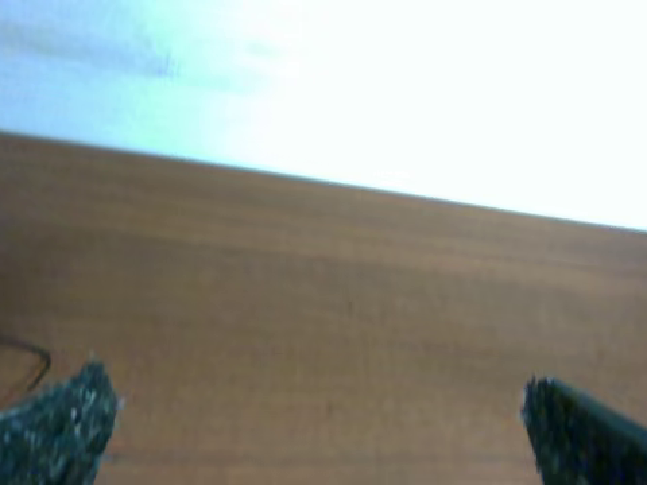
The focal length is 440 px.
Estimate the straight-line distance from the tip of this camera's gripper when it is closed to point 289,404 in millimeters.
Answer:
330

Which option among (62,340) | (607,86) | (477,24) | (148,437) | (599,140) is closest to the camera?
(148,437)

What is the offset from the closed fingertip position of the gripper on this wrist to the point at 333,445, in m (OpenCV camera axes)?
(0.008, 0.146, 0.291)

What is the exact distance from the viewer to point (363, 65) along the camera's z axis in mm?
527

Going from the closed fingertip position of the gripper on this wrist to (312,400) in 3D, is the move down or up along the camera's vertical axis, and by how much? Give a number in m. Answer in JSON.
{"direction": "down", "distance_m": 0.114}

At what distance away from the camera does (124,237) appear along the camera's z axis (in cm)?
49.4

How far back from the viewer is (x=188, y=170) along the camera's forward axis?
592 mm

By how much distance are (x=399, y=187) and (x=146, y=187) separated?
355mm

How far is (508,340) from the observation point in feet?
1.650

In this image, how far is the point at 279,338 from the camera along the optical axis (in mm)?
446

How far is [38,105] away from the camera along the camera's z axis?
56.4 cm

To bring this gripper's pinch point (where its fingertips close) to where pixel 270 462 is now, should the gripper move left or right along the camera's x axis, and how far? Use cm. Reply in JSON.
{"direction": "left", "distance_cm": 4.5}

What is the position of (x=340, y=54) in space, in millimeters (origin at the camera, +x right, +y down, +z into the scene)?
(20, -223, 518)

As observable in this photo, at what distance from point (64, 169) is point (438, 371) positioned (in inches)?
20.01

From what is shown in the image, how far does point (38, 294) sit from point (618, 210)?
0.806 metres

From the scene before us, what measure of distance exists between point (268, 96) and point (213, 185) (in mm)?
136

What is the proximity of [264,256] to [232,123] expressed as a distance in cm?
19.5

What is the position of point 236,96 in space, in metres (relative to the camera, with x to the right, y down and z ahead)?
(-0.110, -0.185, 0.556)

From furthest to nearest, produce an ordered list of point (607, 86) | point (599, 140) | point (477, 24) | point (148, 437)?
point (599, 140), point (607, 86), point (477, 24), point (148, 437)

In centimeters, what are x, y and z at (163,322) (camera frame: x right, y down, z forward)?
(-15.8, 7.9, 43.3)

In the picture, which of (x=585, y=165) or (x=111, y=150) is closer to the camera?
(x=111, y=150)

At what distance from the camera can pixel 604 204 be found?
2.239ft

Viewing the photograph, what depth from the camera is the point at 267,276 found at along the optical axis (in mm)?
497

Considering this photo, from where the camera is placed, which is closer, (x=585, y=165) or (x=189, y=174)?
(x=189, y=174)

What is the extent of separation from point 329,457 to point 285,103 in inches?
16.29

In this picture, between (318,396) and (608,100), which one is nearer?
(318,396)

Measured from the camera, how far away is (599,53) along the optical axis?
51.6 cm
